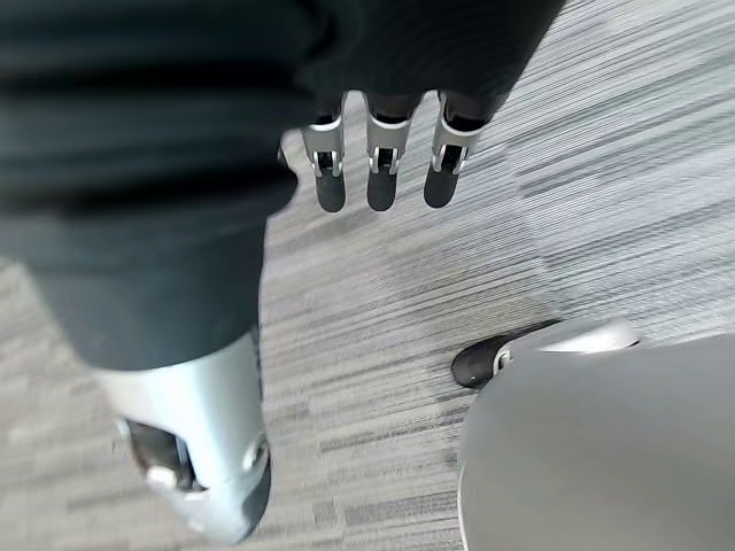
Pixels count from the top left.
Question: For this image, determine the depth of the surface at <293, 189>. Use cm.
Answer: 6.6

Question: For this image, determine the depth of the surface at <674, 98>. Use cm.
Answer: 50.7

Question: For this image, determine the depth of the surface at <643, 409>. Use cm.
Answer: 15.1

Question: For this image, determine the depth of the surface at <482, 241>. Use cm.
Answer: 56.2

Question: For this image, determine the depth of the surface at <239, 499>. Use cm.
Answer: 9.2

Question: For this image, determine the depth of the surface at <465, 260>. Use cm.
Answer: 56.6

